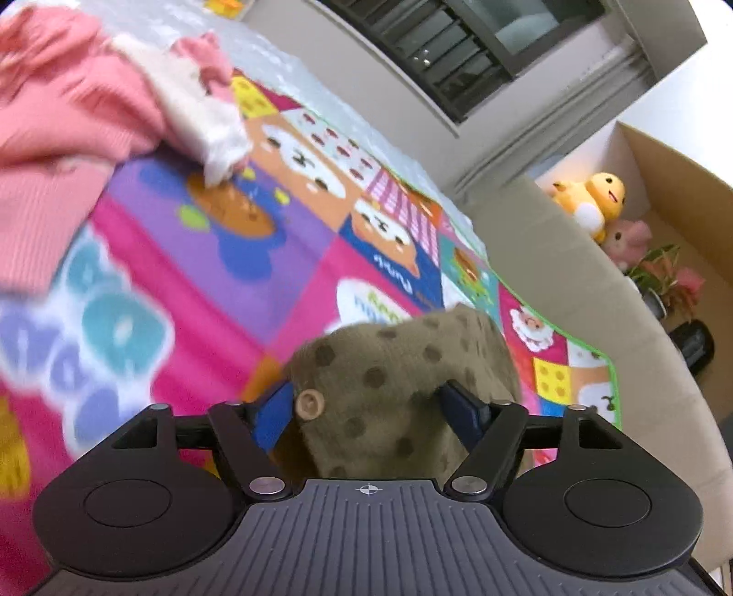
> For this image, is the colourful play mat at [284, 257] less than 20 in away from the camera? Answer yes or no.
Yes
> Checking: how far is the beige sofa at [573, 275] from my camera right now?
Around 32.5 in
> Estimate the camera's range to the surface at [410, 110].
Around 71.3 in
